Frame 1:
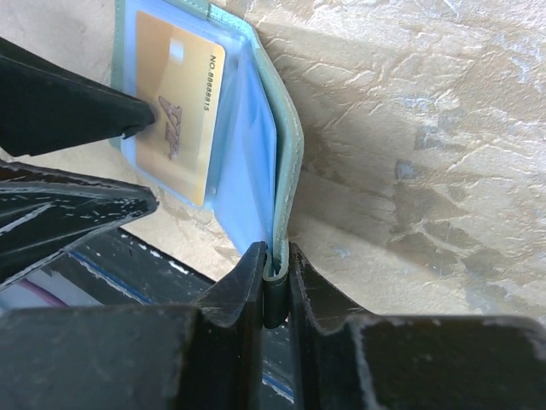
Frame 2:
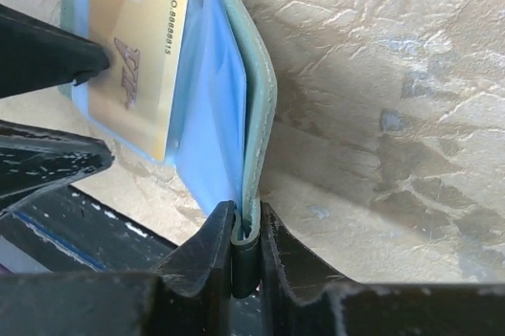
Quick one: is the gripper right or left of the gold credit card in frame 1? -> right
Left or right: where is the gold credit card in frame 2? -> left
